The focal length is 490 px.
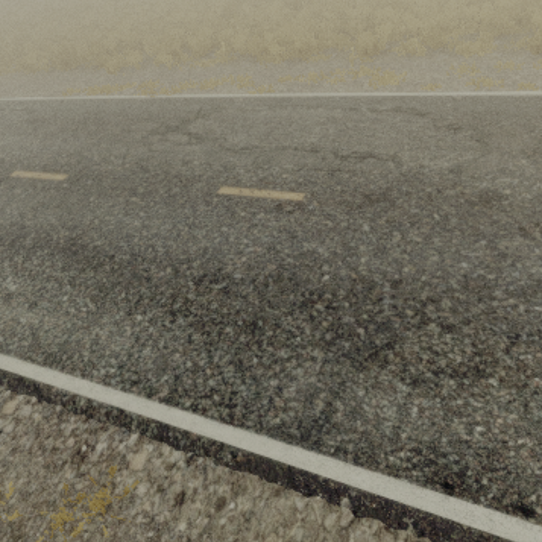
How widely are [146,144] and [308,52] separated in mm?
5218

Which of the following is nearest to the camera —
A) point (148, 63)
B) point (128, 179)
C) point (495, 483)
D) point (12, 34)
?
point (495, 483)

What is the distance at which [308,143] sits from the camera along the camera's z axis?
8.43 m

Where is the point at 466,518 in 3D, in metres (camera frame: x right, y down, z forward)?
(1.57, 1.95, 4.10)

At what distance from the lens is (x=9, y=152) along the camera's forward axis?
1082cm

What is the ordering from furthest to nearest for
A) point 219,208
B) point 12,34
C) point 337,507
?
point 12,34, point 219,208, point 337,507

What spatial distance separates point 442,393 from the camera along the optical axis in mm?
4777

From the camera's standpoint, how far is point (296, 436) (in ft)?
16.0

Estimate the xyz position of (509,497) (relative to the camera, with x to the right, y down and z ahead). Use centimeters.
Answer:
(193, 180, 411)

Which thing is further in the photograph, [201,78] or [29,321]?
[201,78]

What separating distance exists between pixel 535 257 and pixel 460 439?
241cm

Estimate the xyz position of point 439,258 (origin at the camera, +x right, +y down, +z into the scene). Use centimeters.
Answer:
(206, -17, 588)

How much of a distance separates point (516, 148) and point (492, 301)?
10.2 ft

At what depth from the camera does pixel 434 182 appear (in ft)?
22.6

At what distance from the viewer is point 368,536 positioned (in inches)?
169

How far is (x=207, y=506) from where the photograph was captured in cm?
478

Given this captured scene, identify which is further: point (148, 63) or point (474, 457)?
point (148, 63)

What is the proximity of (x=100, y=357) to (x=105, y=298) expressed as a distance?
0.97 m

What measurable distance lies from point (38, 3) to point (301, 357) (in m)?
26.0

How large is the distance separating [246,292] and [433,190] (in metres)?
3.02

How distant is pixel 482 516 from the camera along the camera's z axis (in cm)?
408

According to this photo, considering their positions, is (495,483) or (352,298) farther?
(352,298)

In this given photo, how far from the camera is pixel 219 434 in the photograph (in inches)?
200
